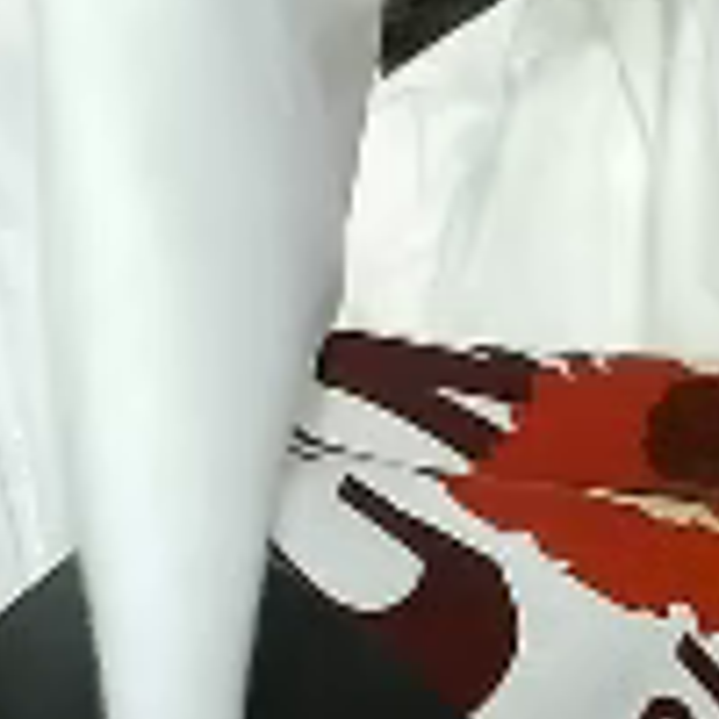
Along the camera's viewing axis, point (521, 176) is 20 inches out.
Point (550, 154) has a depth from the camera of 20 inches.
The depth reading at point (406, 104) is 22 inches.
